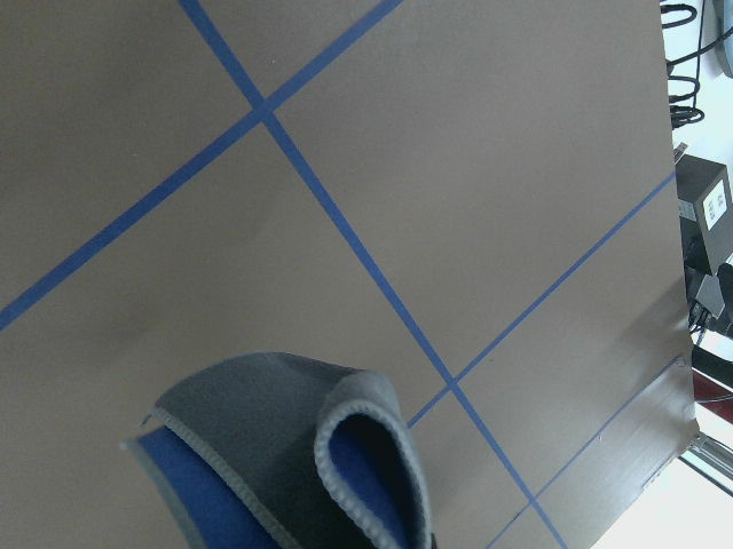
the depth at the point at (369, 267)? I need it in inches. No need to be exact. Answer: 19
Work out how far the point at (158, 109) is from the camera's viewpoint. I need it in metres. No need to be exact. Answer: 0.34
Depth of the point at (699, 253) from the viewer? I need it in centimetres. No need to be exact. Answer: 90
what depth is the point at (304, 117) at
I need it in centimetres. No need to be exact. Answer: 39
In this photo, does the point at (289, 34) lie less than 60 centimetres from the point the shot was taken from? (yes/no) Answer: yes
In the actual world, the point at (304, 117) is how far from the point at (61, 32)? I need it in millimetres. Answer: 158
